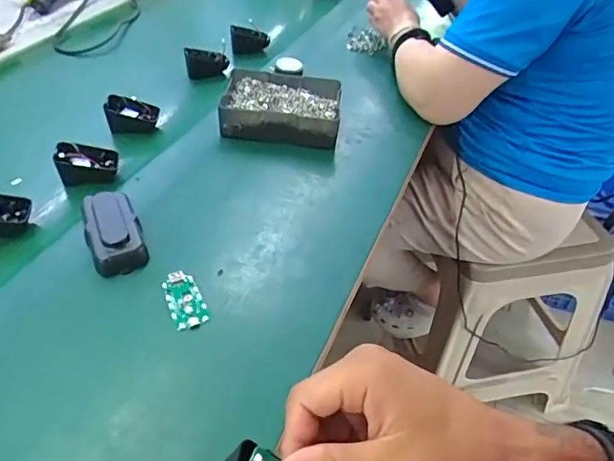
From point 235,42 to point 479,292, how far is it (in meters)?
0.621

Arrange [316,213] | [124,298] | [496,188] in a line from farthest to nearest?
[496,188]
[316,213]
[124,298]

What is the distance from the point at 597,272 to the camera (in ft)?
3.038

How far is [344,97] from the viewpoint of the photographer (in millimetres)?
769

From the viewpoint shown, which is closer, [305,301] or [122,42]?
[305,301]

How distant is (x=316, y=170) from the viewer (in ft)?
2.132

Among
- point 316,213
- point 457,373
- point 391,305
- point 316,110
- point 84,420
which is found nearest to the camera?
point 84,420

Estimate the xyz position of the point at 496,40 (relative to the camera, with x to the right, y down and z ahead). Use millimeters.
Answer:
(247, -247, 648)

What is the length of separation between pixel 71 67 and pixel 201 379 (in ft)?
2.355

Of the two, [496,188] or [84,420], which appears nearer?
[84,420]

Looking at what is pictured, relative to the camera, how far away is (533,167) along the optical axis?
0.763 metres

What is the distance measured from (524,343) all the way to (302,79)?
1008 mm

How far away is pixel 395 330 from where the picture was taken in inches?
45.04

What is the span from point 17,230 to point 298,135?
0.348 metres

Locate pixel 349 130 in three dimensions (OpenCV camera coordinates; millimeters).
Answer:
(63, -146, 727)

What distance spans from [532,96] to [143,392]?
0.636 metres

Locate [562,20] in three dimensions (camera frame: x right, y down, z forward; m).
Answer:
(0.316, -0.261, 0.618)

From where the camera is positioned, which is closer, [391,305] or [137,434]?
[137,434]

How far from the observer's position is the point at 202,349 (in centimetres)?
43.5

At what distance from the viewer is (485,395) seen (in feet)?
3.539

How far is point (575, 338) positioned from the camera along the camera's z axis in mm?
1052

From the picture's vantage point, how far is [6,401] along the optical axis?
381mm

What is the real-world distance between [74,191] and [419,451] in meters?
0.512
